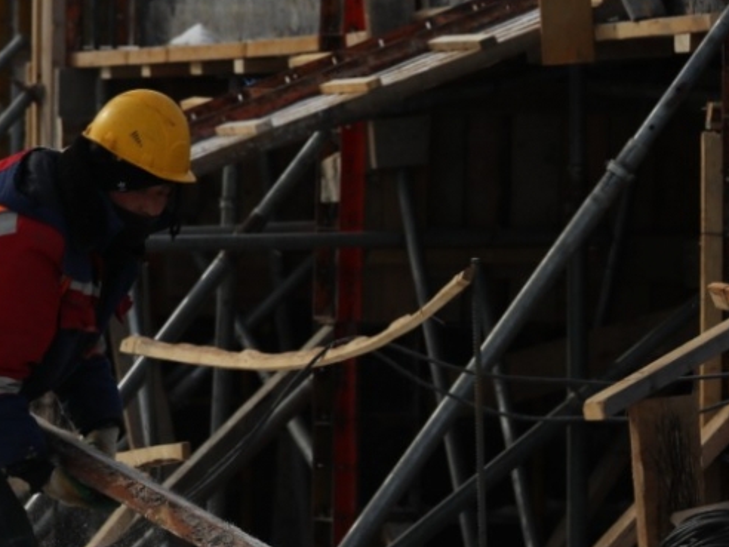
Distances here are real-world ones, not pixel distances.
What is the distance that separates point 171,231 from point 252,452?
9026 millimetres

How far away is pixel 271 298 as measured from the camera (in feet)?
79.8

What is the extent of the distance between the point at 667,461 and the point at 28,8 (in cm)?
1121

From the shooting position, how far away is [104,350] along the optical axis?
15106mm

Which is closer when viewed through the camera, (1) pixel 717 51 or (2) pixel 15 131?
(1) pixel 717 51

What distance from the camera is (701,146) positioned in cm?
2069

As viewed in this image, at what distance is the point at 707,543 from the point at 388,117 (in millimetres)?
7066

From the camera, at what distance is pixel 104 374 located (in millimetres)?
14378

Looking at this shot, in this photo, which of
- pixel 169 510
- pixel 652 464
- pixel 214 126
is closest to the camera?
pixel 169 510

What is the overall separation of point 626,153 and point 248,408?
11.7ft

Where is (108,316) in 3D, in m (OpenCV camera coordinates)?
(-0.70, 0.12, 14.14)

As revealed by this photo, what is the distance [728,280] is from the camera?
767 inches

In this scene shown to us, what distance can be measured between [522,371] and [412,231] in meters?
1.35

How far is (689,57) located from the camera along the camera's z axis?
2043cm

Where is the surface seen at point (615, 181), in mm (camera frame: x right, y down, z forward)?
(950, -347, 19700)

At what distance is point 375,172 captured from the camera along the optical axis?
23012 millimetres

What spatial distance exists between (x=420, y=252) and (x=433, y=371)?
52 cm

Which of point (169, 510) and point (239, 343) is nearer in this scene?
point (169, 510)

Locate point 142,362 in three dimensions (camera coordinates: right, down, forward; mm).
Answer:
(-947, 380, 22165)

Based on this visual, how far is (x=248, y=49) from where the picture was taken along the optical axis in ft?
79.3

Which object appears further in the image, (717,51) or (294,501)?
(294,501)

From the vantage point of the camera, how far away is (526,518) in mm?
21294

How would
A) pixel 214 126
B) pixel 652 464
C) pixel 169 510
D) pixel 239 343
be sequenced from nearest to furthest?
pixel 169 510 → pixel 652 464 → pixel 214 126 → pixel 239 343
